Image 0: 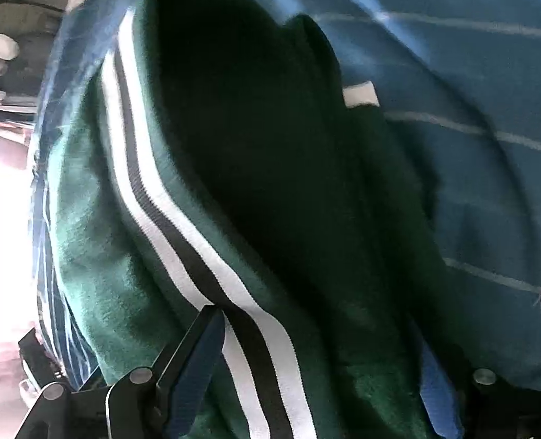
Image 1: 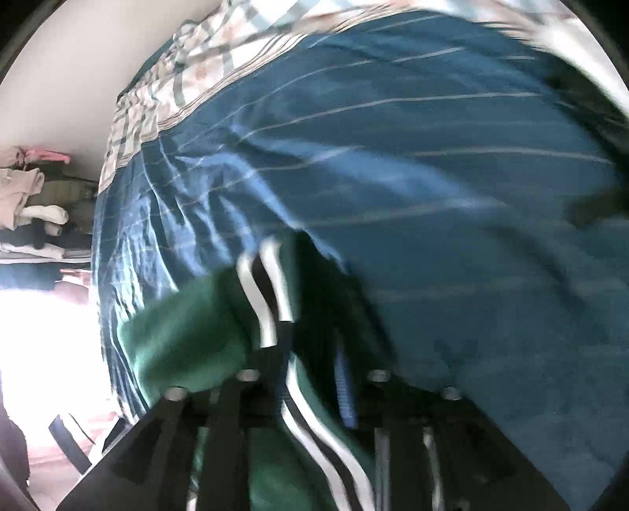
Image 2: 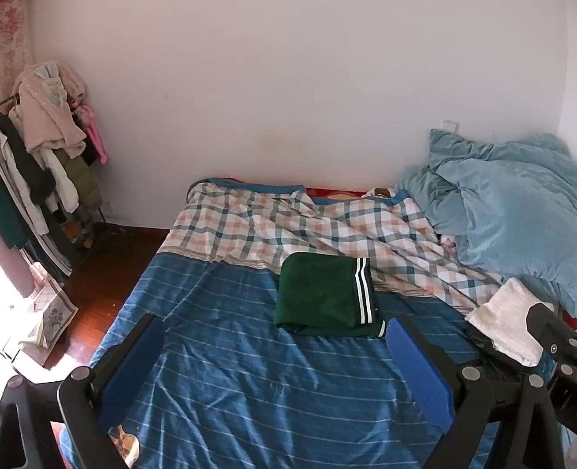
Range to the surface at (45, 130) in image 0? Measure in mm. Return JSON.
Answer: {"result_mm": 531}
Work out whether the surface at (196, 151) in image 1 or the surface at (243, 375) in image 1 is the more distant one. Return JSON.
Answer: {"result": "surface at (196, 151) in image 1"}
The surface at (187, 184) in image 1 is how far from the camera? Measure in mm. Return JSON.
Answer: {"result_mm": 287}
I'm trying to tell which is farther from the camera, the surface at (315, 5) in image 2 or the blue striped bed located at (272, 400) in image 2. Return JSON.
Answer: {"result": "surface at (315, 5) in image 2"}
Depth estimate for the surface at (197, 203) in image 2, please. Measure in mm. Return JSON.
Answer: {"result_mm": 1258}
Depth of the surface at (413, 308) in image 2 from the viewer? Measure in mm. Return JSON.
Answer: {"result_mm": 809}
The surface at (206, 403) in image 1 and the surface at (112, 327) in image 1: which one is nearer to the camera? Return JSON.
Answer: {"result": "surface at (206, 403) in image 1"}
